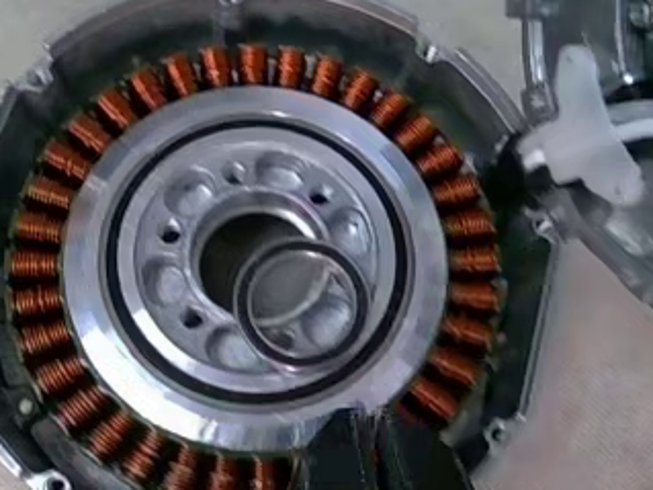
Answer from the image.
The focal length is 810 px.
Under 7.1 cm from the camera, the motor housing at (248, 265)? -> Nope
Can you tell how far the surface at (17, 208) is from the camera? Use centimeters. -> It's about 12.6 cm away.
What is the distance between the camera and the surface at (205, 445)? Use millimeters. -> Depth: 114 mm.
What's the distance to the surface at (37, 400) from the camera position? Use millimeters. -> 115 mm from the camera.
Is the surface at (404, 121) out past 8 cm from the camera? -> Yep
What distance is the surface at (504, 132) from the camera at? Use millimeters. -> I'd say 133 mm.
